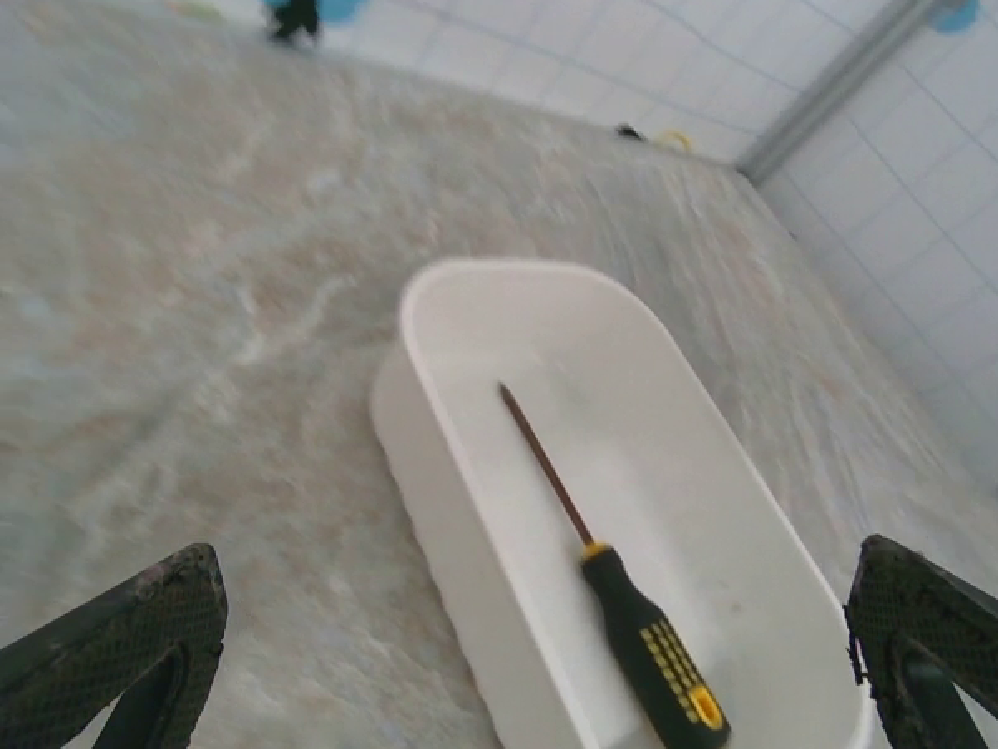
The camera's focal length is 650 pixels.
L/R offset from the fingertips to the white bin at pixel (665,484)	7 centimeters right
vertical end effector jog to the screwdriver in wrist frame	17 centimeters down
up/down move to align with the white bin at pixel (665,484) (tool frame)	15 centimeters down
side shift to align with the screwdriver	6 centimeters right
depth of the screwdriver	26 centimeters
